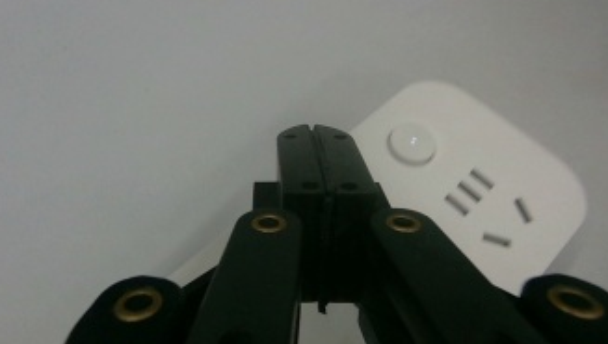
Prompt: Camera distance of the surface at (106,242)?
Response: 5.5 inches

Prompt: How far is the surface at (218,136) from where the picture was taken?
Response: 6.5 inches

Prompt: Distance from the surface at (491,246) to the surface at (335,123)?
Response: 3.2 inches

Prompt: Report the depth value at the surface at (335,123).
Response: 6.8 inches

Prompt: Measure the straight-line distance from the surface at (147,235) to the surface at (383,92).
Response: 4.6 inches

